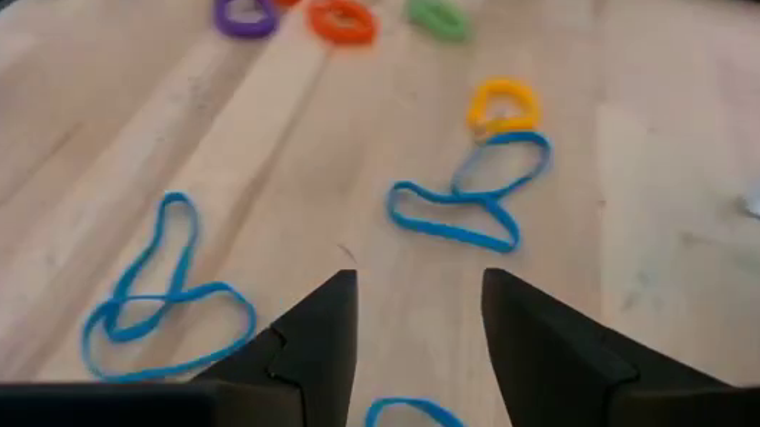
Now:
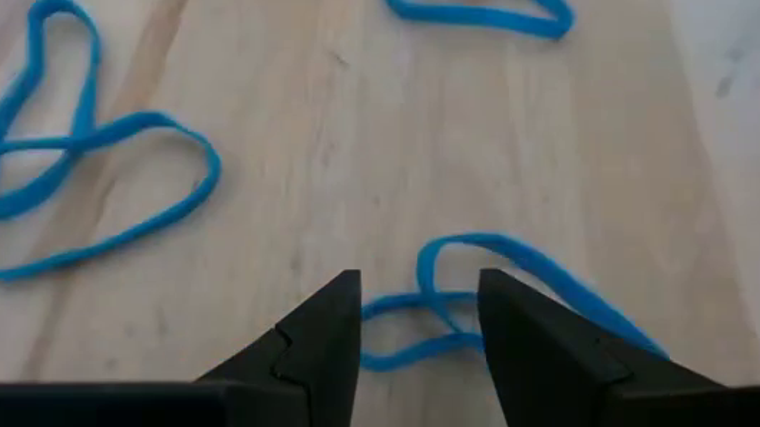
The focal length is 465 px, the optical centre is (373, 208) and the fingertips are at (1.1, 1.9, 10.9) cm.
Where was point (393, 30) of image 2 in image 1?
[389, 233]
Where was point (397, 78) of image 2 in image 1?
[385, 271]
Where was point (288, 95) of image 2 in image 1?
[308, 276]
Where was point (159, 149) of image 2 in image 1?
[219, 308]
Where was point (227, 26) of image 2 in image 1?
[278, 221]
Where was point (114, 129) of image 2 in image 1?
[193, 292]
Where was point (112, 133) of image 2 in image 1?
[192, 294]
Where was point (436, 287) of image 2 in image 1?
out of view
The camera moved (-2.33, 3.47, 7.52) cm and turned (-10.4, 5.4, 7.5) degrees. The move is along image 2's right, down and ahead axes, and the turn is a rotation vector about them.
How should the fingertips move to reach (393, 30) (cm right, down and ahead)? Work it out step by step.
Match in image 1: (389, 233)
Lens distortion: small
With the camera's turn undone = (389, 233) rotated by (10.4, -5.4, -7.5) degrees = (343, 149)
Shift in y = 149 − 30 = 119 px
Pixels from centre = 149 − 208 = -59 px
Depth = (focal length × move down − pixels from centre × move ahead) ÷ shift = (465 × 3.47 − (-59) × 7.52) ÷ 119 = (1613.55 − (-443.68)) ÷ 119 = 2057.23 ÷ 119 = 17.3 cm
Right of the camera = (x − centre x) × depth ÷ focal length = (393 − 373) × 17.3 ÷ 465 = 0.7 cm
Down from the camera = (y − centre y) × depth ÷ focal length = (30 − 208) × 17.3 ÷ 465 = -6.6 cm
From the fingertips = (right, down, depth) − fingertips = (0.7, -6.6, 17.3) − (1.1, 1.9, 10.9) = (-0.4, -8.5, 6.4) cm
Between the fingers? no
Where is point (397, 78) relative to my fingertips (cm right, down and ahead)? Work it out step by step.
Match in image 1: (385, 271)
Lens distortion: small
With the camera's turn undone = (385, 271) rotated by (10.4, -5.4, -7.5) degrees = (344, 187)
Shift in y = 187 − 78 = 109 px
Pixels from centre = 187 − 208 = -21 px
Depth = (focal length × move down − pixels from centre × move ahead) ÷ shift = (465 × 3.47 − (-21) × 7.52) ÷ 109 = (1613.55 − (-157.92)) ÷ 109 = 1771.47 ÷ 109 = 16.3 cm
Right of the camera = (x − centre x) × depth ÷ focal length = (397 − 373) × 16.3 ÷ 465 = 0.8 cm
Down from the camera = (y − centre y) × depth ÷ focal length = (78 − 208) × 16.3 ÷ 465 = -4.6 cm
From the fingertips = (right, down, depth) − fingertips = (0.8, -4.6, 16.3) − (1.1, 1.9, 10.9) = (-0.3, -6.5, 5.4) cm
Between the fingers? no
